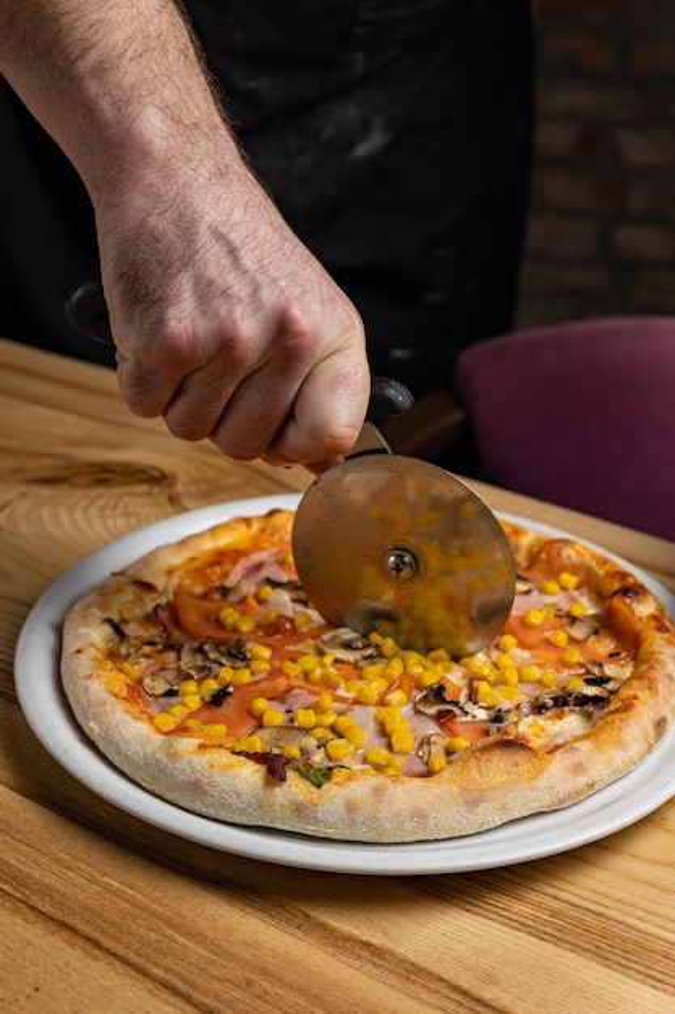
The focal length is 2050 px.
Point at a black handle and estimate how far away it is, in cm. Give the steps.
Location: (97, 329)
Opposite edges: (65, 303), (411, 407)
Size in pixels = √((411 − 65)² + (407 − 303)²) = 361 px
Real size ≈ 14.8 cm
Distance from the camera = focal length × real size ÷ size in pixels = 2050 × 14.8 ÷ 361 = 84.0 cm
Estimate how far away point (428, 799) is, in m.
0.75
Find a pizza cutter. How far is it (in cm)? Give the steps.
Location: (387, 535)
Opposite edges: (83, 285), (500, 626)
Size in pixels = √((500 − 83)² + (626 − 285)²) = 539 px
Real size ≈ 22.4 cm
Distance from the camera = focal length × real size ÷ size in pixels = 2050 × 22.4 ÷ 539 = 85.2 cm
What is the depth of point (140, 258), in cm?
80.9
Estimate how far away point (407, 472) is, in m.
0.84
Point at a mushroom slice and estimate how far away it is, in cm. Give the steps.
Location: (347, 645)
Opposite edges: (319, 639), (376, 651)
Size in pixels = √((376 − 319)² + (651 − 639)²) = 58 px
Real size ≈ 2.4 cm
Distance from the camera = focal length × real size ÷ size in pixels = 2050 × 2.4 ÷ 58 = 84.8 cm
